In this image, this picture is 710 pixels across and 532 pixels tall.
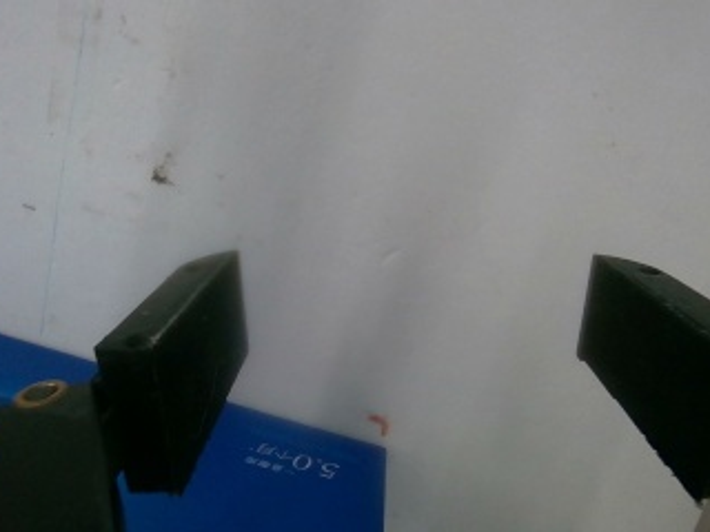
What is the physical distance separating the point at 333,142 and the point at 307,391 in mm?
103

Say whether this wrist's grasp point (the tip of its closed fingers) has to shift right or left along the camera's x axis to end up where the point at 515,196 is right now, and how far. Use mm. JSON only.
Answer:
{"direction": "right", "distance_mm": 50}

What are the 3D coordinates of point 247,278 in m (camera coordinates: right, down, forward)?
(-0.044, 0.005, 0.199)

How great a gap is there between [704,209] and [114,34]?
0.238 m

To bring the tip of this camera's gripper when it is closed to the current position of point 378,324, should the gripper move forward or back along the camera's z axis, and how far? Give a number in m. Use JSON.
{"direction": "forward", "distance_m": 0.085}

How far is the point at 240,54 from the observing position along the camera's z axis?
18.5 centimetres

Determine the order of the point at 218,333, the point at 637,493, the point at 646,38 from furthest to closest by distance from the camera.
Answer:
the point at 637,493 → the point at 646,38 → the point at 218,333

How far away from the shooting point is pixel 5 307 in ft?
0.681

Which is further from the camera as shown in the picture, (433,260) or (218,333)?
(433,260)

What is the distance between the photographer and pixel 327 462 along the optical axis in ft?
0.596

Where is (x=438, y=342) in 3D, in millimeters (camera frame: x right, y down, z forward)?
(34, 31, 197)

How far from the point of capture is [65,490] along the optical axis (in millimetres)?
52

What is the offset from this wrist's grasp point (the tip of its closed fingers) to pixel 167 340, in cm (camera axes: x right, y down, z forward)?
(-4.0, 0.4, -4.1)

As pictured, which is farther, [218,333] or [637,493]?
[637,493]

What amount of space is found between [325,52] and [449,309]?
111 mm

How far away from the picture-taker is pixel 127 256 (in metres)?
0.200

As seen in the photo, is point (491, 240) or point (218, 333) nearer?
point (218, 333)

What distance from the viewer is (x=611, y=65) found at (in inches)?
6.94

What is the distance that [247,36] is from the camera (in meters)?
0.183

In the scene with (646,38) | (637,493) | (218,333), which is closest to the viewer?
(218,333)

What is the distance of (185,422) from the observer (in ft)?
0.258

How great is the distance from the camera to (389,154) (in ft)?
0.613

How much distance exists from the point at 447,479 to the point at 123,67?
8.45 inches

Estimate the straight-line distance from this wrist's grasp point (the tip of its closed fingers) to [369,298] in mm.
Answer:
84

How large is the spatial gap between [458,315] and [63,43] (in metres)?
0.189

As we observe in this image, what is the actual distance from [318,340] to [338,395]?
0.084ft

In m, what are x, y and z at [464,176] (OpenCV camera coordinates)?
(0.043, -0.035, 0.186)
